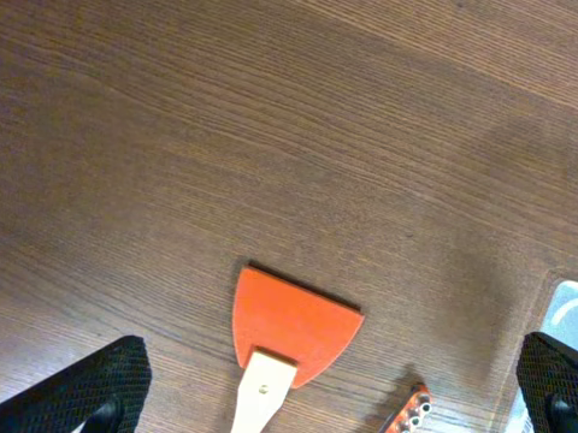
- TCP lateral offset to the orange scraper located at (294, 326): Left 32 mm
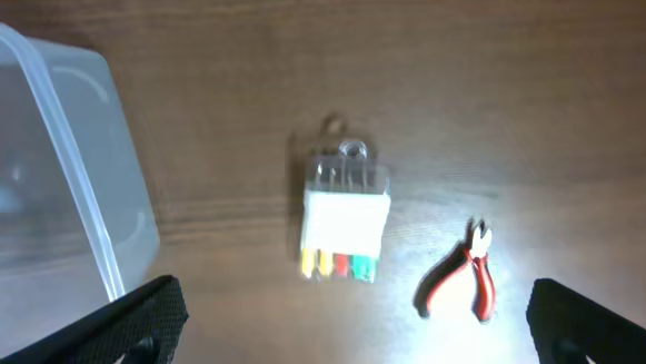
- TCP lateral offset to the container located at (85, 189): Left 141 mm
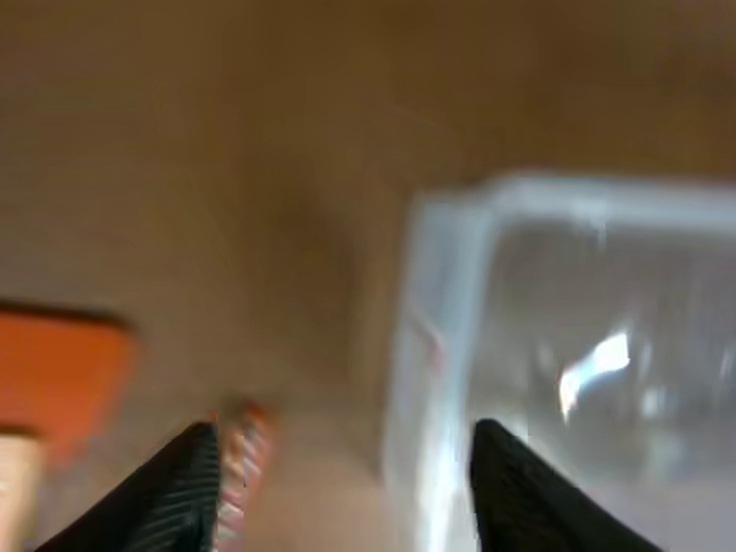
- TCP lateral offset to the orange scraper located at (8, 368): Left 152 mm
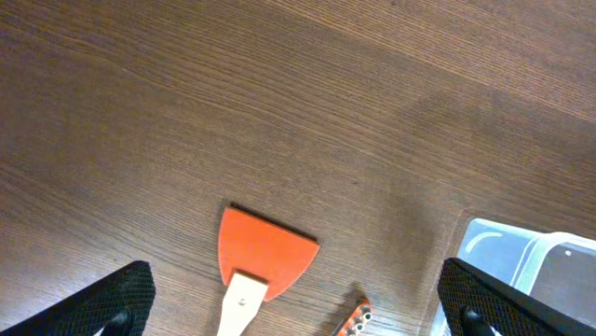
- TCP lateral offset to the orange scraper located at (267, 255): Left 30 mm
